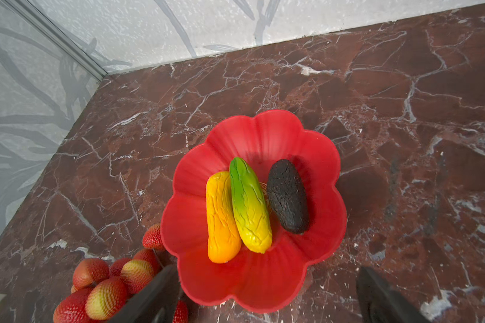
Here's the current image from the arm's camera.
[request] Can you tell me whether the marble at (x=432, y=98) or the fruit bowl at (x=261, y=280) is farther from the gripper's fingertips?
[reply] marble
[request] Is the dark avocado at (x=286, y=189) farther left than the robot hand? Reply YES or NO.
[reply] NO
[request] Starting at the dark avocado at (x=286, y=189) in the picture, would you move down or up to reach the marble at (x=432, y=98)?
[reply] up
